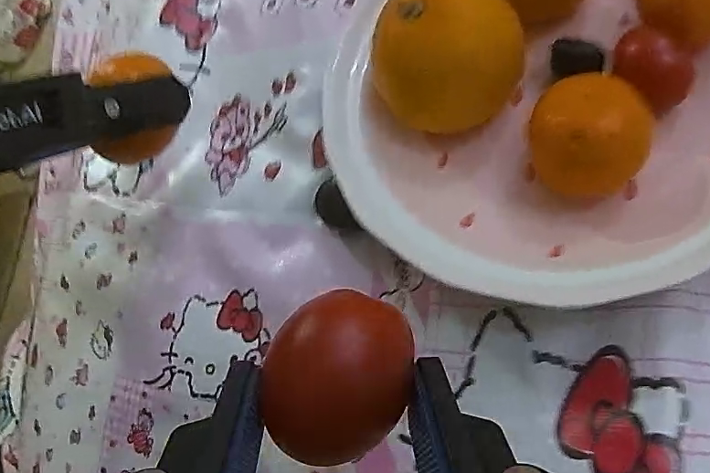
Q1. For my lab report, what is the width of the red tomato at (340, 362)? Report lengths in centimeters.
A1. Approx. 3.1 cm.

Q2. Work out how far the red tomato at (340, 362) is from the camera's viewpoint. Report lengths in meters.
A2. Approx. 0.108 m.

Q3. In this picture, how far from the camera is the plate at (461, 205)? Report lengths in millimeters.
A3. Approx. 210 mm.

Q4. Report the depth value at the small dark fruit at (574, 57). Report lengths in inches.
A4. Approx. 7.7 in.

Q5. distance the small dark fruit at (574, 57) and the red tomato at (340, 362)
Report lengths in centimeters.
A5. Approx. 15.6 cm.

